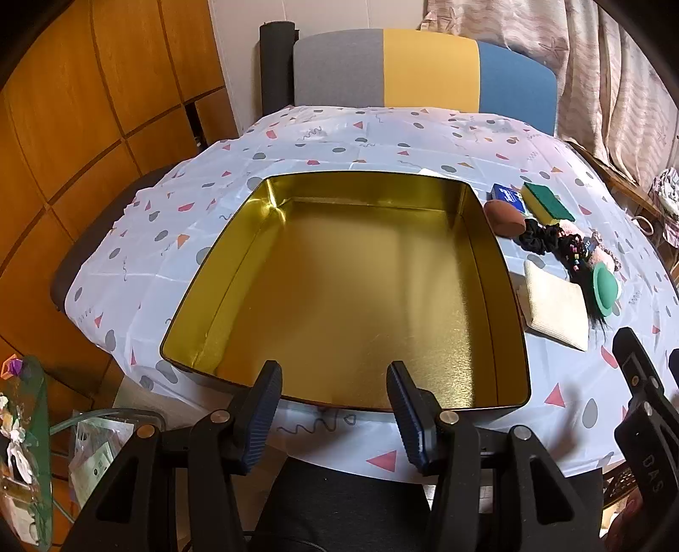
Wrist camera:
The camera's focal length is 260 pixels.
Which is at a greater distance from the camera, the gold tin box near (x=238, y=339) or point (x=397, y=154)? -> point (x=397, y=154)
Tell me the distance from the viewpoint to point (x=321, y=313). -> 24.3 cm
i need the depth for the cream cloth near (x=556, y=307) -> 20.0 cm
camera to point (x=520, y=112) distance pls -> 63.3 cm
